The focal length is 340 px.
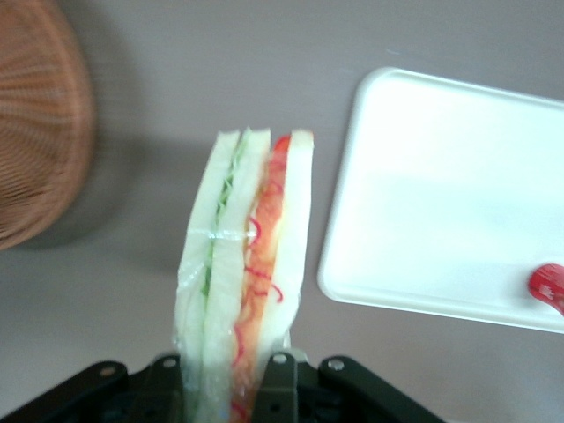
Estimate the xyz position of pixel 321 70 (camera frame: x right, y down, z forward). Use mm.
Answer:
(38, -150, 350)

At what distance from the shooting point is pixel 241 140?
0.156 metres

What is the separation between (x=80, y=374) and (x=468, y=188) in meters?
0.397

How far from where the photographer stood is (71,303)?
16.34 inches

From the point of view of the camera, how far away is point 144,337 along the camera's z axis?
0.431 meters

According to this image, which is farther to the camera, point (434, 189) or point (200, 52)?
point (434, 189)

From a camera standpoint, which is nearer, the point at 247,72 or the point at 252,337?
the point at 252,337

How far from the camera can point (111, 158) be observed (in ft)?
1.205

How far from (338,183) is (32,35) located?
1.083 feet

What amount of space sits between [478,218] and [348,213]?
0.504ft

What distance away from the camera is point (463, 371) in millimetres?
457

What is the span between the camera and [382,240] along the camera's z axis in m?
0.399

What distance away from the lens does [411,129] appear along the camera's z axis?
36.6cm

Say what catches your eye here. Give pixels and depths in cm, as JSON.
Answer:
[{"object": "small red bottle", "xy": [548, 284], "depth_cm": 40.2}, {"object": "sandwich", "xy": [247, 264], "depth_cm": 12.6}, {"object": "reddish-brown wicker basket", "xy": [35, 132], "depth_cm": 34.4}, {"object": "cream tray", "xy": [441, 203], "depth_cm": 38.9}]

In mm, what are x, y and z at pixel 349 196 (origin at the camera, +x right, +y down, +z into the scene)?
(73, -22, 384)

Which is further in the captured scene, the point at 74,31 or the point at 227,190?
the point at 74,31

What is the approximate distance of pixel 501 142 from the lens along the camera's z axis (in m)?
0.372

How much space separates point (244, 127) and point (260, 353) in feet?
0.938
